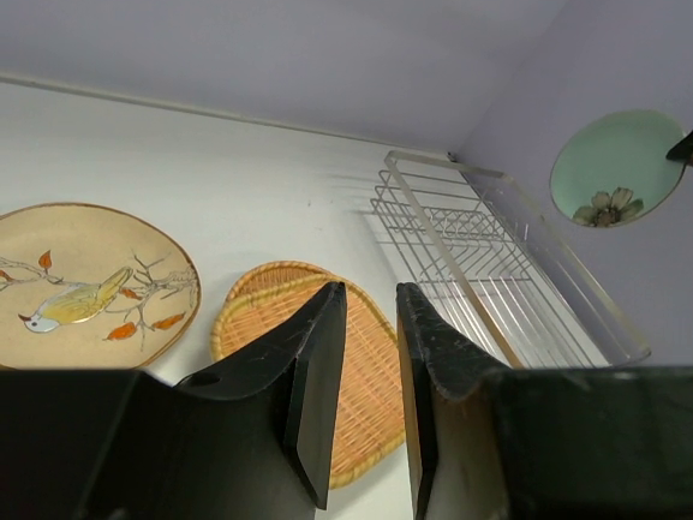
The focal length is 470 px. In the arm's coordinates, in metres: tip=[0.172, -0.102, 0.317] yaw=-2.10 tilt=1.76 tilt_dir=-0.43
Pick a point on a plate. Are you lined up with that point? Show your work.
Plate: at (100, 291)
Spot straight below the gripper: below the image
Offset right in the image ≈ -0.131 m
Offset up in the image ≈ 0.199 m
Image right, in the arm's axes = (cos(yaw), sin(yaw)) = (cos(-2.10), sin(-2.10)) = (-0.505, -0.863)
Image up, in the arm's axes = (-sin(yaw), cos(yaw)) = (0.863, -0.505)
Move = offset right * image right + offset up * image up = -0.131 * (-0.505, -0.863) + 0.199 * (0.863, -0.505) = (0.238, 0.013) m
New position = tip + move = (0.172, -0.102) + (0.238, 0.013) = (0.410, -0.089) m
Length of the move = sqrt(0.238^2 + 0.013^2) = 0.238 m
Lined up (within 0.02 m)? 0.238 >= 0.02, so no
